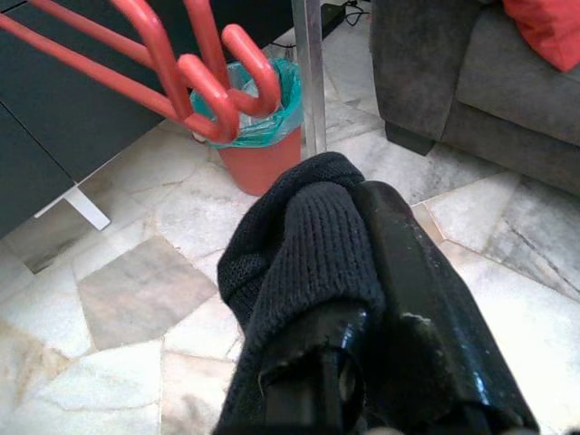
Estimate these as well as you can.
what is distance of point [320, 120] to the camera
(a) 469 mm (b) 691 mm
a
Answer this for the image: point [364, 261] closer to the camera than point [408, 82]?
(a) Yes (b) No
a
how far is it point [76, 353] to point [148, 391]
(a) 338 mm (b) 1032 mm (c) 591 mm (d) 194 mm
d
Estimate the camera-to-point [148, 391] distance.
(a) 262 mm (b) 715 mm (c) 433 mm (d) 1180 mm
b
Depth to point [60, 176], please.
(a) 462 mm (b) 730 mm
b
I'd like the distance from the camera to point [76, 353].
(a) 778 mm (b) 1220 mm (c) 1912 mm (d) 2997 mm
a
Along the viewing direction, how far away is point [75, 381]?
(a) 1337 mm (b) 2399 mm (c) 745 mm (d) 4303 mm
c
